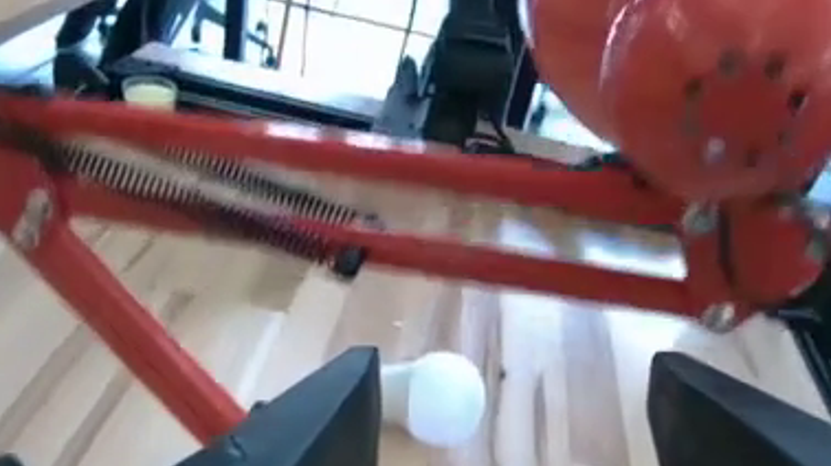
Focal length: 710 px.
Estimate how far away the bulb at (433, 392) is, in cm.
45.0
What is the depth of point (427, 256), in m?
0.22
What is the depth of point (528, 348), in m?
0.57
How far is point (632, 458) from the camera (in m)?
0.50
